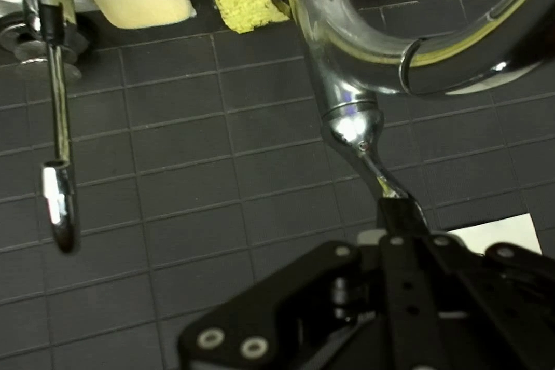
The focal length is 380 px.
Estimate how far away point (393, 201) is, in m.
0.162
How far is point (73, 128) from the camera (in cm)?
38.9
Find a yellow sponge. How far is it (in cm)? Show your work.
Position in the image: (249, 12)
Edge pixels: (221, 14), (285, 14)
Span in pixels = 285 - 221 = 64 px
Real span ≈ 6.1 cm
Depth = focal length · real span / span in pixels = 380 · 6.1 / 64 = 36.2 cm
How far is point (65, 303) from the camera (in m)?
0.358
